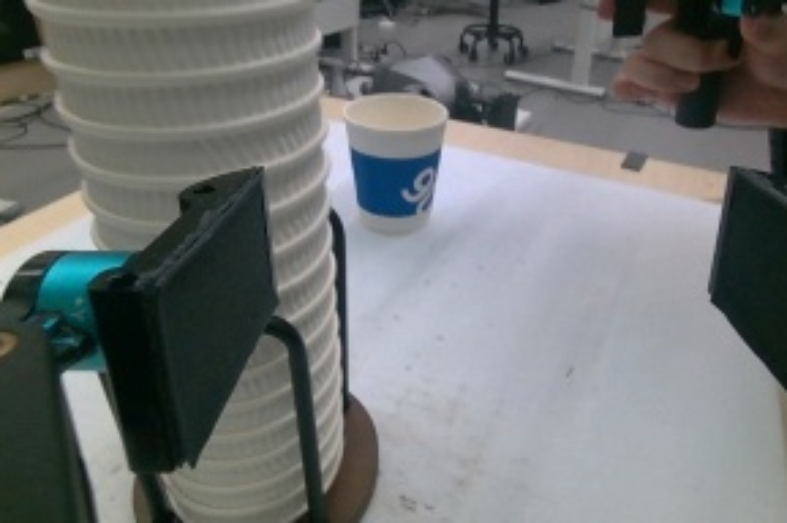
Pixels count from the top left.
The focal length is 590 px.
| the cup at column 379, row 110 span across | 6.4 centimeters |
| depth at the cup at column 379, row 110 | 47.2 centimeters |
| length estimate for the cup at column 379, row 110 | 11.0 centimeters |
